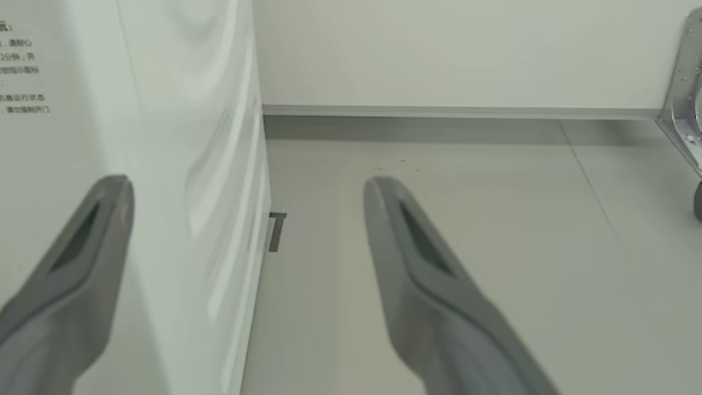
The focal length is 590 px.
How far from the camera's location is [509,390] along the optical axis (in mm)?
76

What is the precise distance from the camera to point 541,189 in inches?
37.29

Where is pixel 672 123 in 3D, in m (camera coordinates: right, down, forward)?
(0.457, -0.110, 0.970)

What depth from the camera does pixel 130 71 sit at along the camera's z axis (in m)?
0.293

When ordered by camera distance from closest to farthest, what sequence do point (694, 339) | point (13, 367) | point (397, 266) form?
1. point (13, 367)
2. point (397, 266)
3. point (694, 339)

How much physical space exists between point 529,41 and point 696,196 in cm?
30.6

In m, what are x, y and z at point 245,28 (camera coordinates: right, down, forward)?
(-0.121, -0.195, 0.665)

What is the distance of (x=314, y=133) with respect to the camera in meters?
1.070

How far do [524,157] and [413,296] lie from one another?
3.160 ft

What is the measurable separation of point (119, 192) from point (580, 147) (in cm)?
102.8

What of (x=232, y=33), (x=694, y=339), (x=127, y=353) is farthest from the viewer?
(x=694, y=339)

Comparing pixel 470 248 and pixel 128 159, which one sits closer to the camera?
pixel 128 159

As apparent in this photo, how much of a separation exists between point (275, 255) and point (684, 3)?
0.633 metres

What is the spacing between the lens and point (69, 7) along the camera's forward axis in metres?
0.229

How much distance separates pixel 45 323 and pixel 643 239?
0.894 m

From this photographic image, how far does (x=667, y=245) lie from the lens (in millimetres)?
858

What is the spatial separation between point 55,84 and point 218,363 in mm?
318

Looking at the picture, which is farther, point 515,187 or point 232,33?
point 515,187

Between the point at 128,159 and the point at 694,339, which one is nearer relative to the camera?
the point at 128,159

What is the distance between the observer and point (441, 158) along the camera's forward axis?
1013mm

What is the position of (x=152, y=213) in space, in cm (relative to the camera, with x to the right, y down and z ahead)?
(-11.4, 0.8, 33.0)

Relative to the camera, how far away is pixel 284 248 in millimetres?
820

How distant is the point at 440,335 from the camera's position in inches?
3.39
